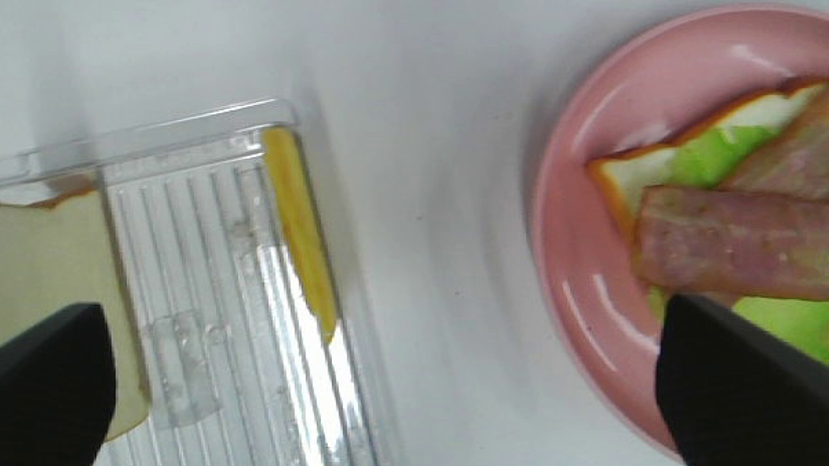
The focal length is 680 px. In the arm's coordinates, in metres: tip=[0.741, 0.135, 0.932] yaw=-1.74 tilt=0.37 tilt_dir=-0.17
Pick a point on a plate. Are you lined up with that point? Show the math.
Plate: pixel (701, 59)
Going straight down, the gripper lands at: (376, 236)
Gap right in the image ≈ 0.150 m
Gap up in the image ≈ 0.085 m
Image right, in the arm's axes = (cos(yaw), sin(yaw)) = (cos(-1.74), sin(-1.74)) = (-0.168, -0.986)
Image up, in the arm's axes = (-sin(yaw), cos(yaw)) = (0.986, -0.168)
Move = gap right × image right + gap up × image up = 0.150 × (-0.168, -0.986) + 0.085 × (0.986, -0.168) = (0.059, -0.162) m
New position = tip + move = (0.741, 0.135) + (0.059, -0.162) = (0.800, -0.027) m
Distance to move = √(0.059² + (-0.162)²) = 0.172 m
Lined up (within 0.02 m)? 0.172 ≥ 0.02, so no
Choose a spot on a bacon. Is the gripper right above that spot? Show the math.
Bacon: pixel (744, 243)
Going straight down, the gripper lands at: (376, 236)
Gap right in the image ≈ 0.155 m
Gap up in the image ≈ 0.003 m
Image right, in the arm's axes = (cos(yaw), sin(yaw)) = (cos(-1.74), sin(-1.74)) = (-0.168, -0.986)
Image up, in the arm's axes = (-sin(yaw), cos(yaw)) = (0.986, -0.168)
Move = gap right × image right + gap up × image up = 0.155 × (-0.168, -0.986) + 0.003 × (0.986, -0.168) = (-0.023, -0.153) m
New position = tip + move = (0.741, 0.135) + (-0.023, -0.153) = (0.718, -0.018) m
Distance to move = √((-0.023)² + (-0.153)²) = 0.155 m
Lined up (within 0.02 m)? 0.155 ≥ 0.02, so no
